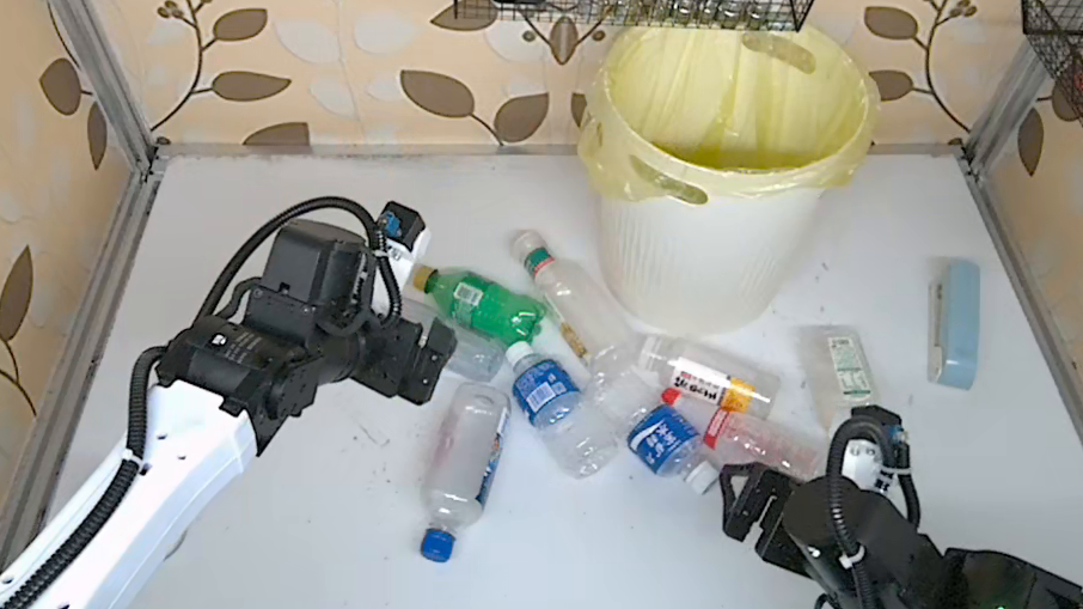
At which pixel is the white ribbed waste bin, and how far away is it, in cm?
(705, 268), 92.9 cm
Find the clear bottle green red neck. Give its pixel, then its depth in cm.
(574, 304), 102.6 cm
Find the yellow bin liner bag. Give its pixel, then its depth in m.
(695, 115), 1.060 m
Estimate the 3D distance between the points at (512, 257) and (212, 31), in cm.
47.6
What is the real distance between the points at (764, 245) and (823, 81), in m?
0.191
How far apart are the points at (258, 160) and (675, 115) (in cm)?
57.5
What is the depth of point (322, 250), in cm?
59.0
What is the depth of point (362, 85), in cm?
117.4
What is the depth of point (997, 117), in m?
1.181
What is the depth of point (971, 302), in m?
0.998
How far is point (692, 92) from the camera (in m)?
1.032
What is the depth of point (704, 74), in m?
1.013
